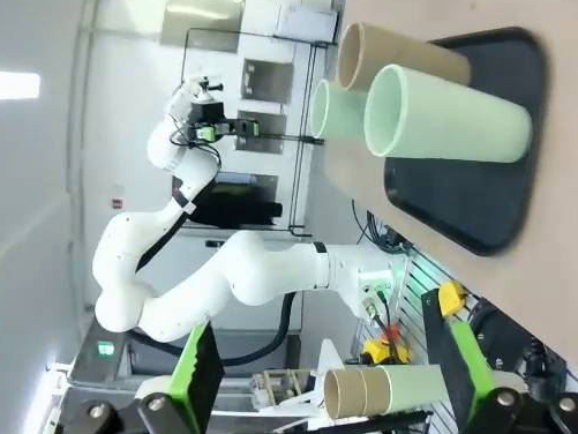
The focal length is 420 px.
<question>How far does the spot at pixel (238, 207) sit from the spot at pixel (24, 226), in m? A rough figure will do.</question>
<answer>Estimated: 2.05 m.</answer>
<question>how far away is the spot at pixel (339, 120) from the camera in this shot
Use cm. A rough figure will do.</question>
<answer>57 cm.</answer>
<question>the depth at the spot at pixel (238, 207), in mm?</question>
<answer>Roughly 4128 mm from the viewpoint.</answer>
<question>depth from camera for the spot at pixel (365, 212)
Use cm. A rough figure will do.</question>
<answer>Close to 107 cm.</answer>
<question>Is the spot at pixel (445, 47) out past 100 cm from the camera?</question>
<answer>Nope</answer>
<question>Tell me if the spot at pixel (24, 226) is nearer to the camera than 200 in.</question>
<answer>Yep</answer>
